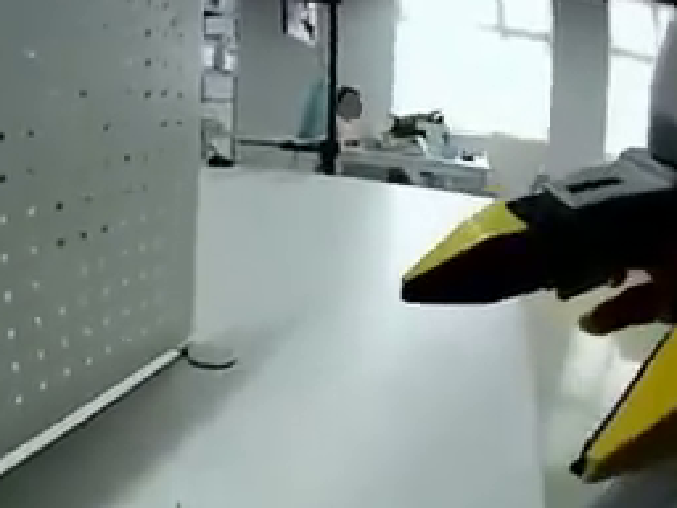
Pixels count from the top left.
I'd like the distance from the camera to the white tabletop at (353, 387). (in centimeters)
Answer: I'd estimate 52.6 cm.
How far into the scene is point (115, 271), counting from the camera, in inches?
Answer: Around 16.3 in.
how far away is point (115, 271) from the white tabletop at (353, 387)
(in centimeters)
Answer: Roughly 24.8 cm.
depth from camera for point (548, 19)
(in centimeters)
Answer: Depth: 514.8 cm.
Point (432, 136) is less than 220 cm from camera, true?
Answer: No.
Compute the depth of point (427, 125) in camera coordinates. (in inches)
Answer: Its depth is about 157.8 in.
